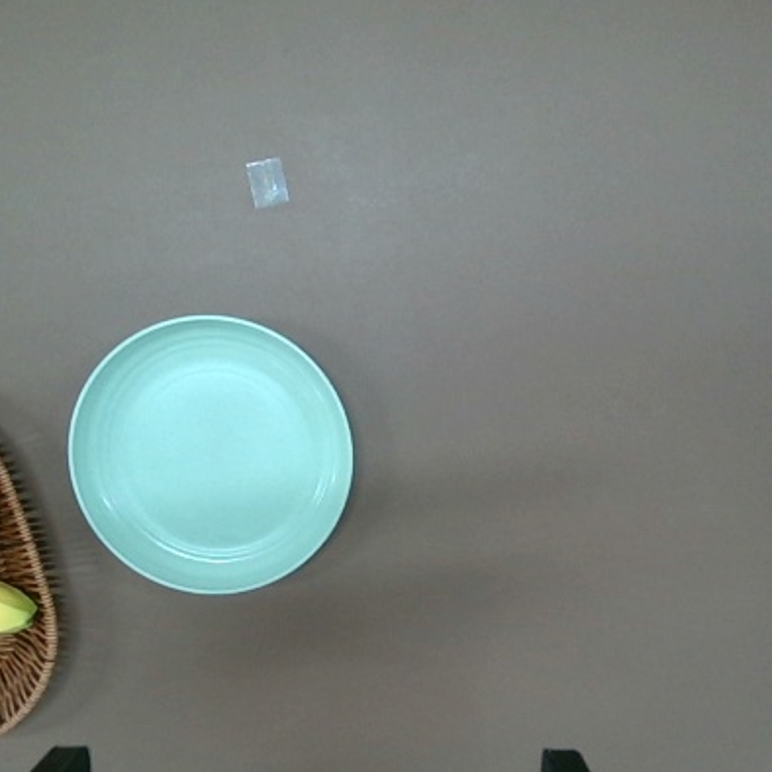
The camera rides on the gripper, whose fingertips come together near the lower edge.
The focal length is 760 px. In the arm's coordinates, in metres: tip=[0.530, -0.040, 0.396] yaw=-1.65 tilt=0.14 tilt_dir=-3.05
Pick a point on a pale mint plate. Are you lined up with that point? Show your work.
Pale mint plate: at (210, 439)
Going straight down, the gripper lands at: (338, 448)
Offset right in the image ≈ -0.092 m
Offset up in the image ≈ 0.006 m
Image right, in the arm's axes = (cos(yaw), sin(yaw)) = (cos(-1.65), sin(-1.65)) = (-0.079, -0.997)
Image up, in the arm's axes = (-sin(yaw), cos(yaw)) = (0.997, -0.079)
Move = offset right × image right + offset up × image up = -0.092 × (-0.079, -0.997) + 0.006 × (0.997, -0.079) = (0.013, 0.091) m
New position = tip + move = (0.530, -0.040) + (0.013, 0.091) = (0.543, 0.051) m
Length of the move = √(0.013² + 0.091²) = 0.092 m
Lined up (within 0.02 m)? 0.092 ≥ 0.02, so no
